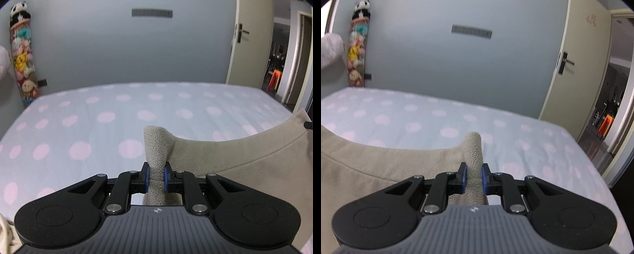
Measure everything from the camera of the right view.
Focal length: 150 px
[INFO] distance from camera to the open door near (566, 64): 1155 millimetres.
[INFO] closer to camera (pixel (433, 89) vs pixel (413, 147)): Pixel (413, 147).
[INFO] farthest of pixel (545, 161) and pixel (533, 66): Pixel (533, 66).
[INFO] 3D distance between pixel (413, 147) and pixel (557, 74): 1405 millimetres.
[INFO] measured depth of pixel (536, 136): 684 millimetres.
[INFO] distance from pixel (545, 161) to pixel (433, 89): 1354 millimetres.
